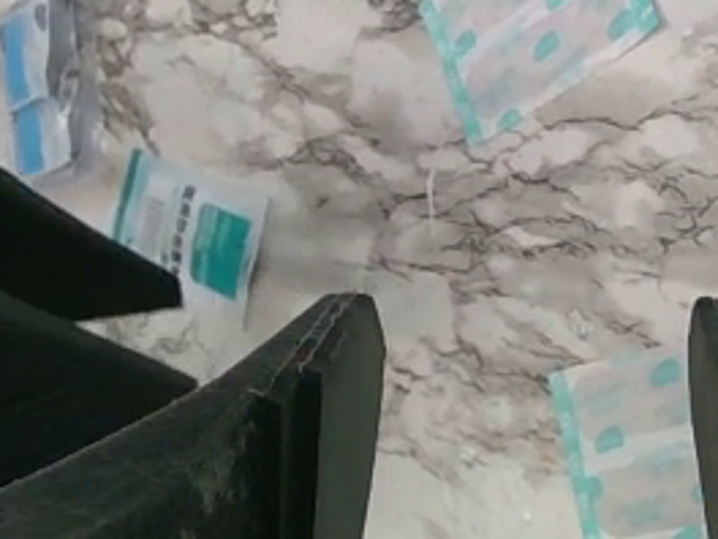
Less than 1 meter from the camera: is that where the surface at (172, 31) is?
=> Yes.
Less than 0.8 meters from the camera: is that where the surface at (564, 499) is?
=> Yes.
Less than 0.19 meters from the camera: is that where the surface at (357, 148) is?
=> No.
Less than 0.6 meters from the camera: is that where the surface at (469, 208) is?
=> Yes.
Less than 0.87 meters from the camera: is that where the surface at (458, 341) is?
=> Yes.
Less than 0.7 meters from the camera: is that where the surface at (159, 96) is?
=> Yes.
